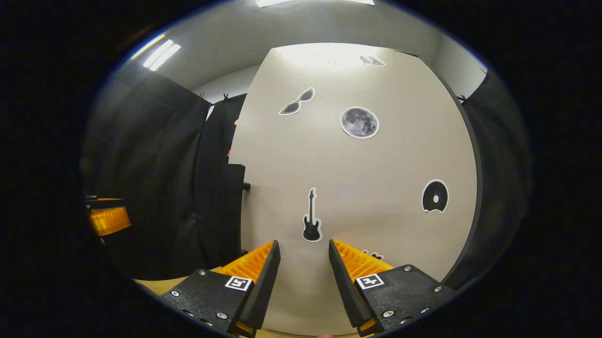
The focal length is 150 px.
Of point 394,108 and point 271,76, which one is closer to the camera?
point 394,108

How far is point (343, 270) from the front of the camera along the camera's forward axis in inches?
3.11

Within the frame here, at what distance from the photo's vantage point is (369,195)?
0.403 feet

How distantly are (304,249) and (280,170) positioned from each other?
9.3 centimetres

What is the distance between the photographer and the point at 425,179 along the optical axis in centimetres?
10.9

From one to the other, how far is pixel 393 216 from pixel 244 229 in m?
0.16

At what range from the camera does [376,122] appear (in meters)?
0.13

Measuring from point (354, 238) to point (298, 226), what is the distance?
5.5 cm

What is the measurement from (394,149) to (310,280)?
0.580 ft

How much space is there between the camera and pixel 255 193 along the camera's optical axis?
0.15 meters

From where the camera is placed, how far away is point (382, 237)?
0.11 meters

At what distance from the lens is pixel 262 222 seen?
14.5cm

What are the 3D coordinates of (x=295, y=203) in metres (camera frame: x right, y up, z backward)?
(-0.007, -0.033, -0.139)

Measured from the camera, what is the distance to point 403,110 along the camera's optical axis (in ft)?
0.40

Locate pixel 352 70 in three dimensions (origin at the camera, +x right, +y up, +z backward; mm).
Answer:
(65, 150, -143)

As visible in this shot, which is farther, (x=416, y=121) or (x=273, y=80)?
(x=273, y=80)
